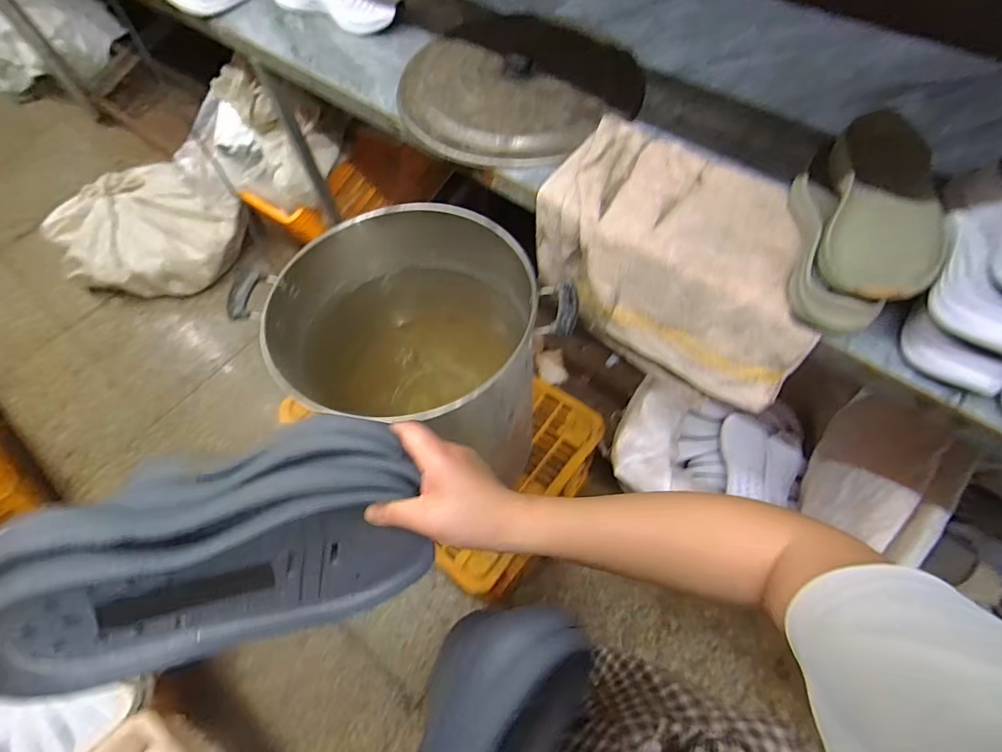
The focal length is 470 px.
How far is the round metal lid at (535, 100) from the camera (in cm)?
76.5
